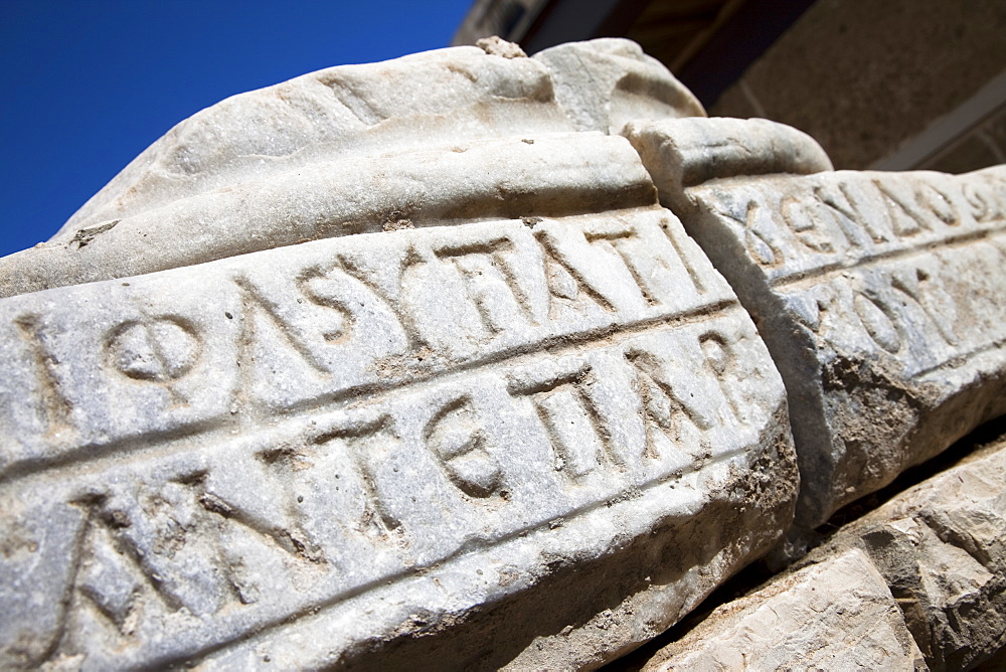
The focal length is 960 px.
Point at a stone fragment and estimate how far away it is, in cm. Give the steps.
Location: (615, 86)
Edges: (534, 57), (703, 110)
Span in pixels = √((703 - 534)² + (110 - 57)²) = 177 px
Real span ≈ 17.0 cm
Depth = focal length × real span / span in pixels = 960 × 17.0 / 177 = 92.2 cm
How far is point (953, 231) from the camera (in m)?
0.898
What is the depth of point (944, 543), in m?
0.736
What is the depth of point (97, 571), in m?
0.524
